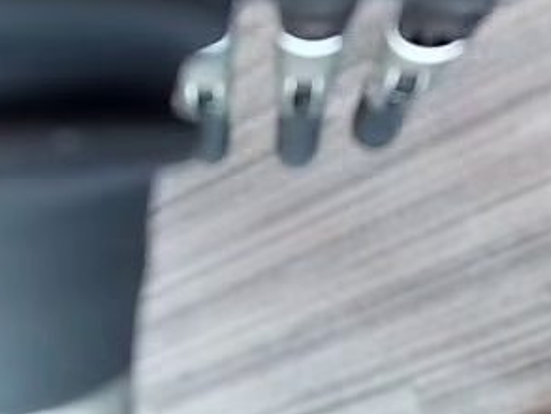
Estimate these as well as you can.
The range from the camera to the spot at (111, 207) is 5.5 centimeters.
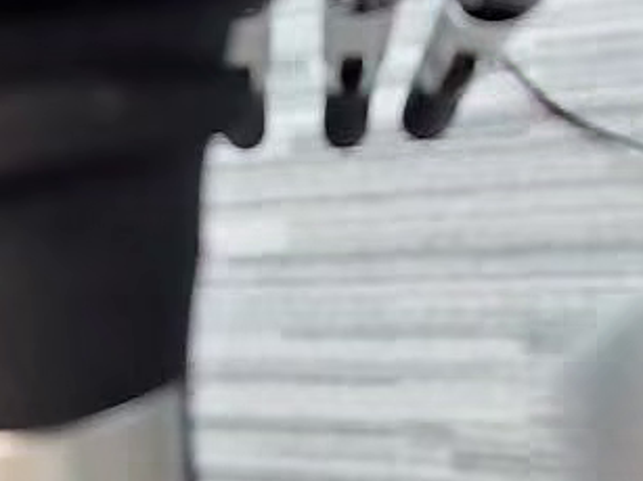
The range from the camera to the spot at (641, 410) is 26.0 centimeters.
